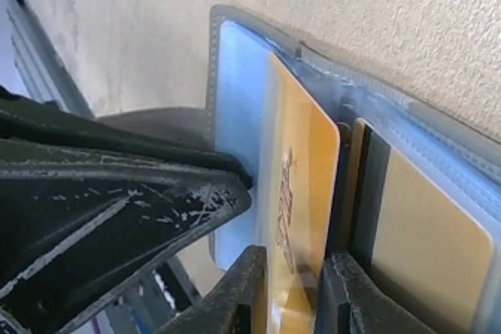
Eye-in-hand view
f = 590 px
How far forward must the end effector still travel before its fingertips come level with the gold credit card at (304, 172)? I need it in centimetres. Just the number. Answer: 1.2
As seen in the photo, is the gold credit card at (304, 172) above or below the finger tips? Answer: above
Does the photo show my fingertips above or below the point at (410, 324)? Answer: above
